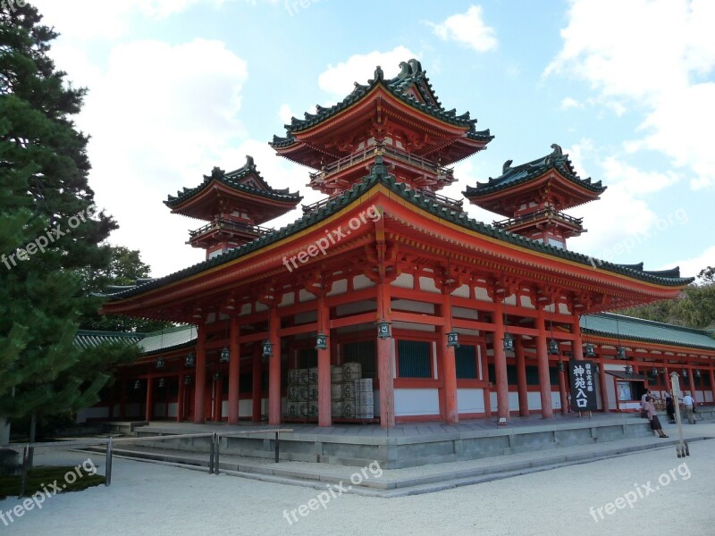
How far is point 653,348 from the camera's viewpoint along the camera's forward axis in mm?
27531

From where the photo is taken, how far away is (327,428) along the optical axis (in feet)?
42.5

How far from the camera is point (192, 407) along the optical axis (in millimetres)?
23078

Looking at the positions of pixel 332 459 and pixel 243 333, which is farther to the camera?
pixel 243 333

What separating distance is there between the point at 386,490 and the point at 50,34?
1794 cm

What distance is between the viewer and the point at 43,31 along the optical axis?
1742cm

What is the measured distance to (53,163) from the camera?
1325 centimetres

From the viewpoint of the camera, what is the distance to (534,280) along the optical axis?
15633mm

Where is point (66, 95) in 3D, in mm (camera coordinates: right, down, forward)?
(-9294, -5525, 16938)

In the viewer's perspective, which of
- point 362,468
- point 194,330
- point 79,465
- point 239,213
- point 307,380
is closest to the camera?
point 362,468

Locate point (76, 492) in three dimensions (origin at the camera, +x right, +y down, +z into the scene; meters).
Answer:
(-5.31, 4.25, 10.02)

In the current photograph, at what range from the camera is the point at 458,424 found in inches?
527

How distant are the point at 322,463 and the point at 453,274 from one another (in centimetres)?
561

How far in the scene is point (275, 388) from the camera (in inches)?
575

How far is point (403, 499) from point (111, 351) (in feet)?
27.3

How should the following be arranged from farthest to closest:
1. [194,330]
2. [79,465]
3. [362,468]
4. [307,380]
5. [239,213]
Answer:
[194,330], [239,213], [307,380], [79,465], [362,468]

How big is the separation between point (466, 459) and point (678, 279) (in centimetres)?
1167

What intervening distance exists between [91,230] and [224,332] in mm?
5857

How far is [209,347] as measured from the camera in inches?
701

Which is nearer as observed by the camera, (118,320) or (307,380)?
(307,380)

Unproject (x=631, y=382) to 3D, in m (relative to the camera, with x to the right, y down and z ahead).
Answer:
(12.87, 5.40, 24.91)

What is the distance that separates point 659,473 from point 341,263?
8115 mm
